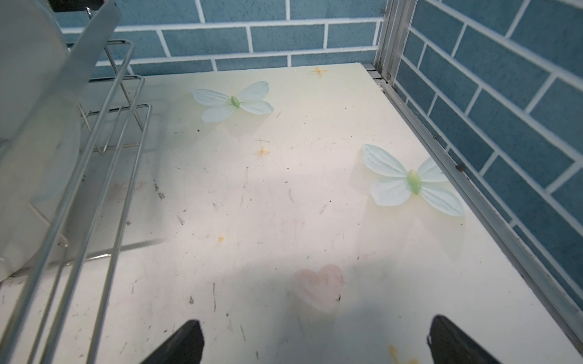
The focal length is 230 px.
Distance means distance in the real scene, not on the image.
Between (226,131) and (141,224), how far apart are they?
13.0 centimetres

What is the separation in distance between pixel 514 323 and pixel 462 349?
13.2cm

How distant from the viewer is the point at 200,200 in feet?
0.720

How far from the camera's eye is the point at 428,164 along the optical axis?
0.241 m

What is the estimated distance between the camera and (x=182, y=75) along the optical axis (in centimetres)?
37.6

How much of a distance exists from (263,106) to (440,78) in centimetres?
25.6

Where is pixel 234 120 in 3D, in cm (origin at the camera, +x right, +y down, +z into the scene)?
(-6.9, -6.9, 29.9)

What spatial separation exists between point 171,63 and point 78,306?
1.151 ft

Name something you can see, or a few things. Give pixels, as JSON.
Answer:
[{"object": "plate", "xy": [14, 87]}, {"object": "dish rack", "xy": [93, 159]}]

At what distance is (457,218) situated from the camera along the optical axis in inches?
7.78

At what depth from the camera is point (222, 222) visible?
8.01 inches

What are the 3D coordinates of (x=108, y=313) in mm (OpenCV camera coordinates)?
(-120, 81, 159)

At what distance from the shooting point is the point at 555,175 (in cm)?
19.4

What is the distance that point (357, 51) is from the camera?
1.414 ft

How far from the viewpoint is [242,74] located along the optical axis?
0.378 meters

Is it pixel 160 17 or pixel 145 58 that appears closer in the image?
pixel 160 17

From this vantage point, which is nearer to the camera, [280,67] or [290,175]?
[290,175]
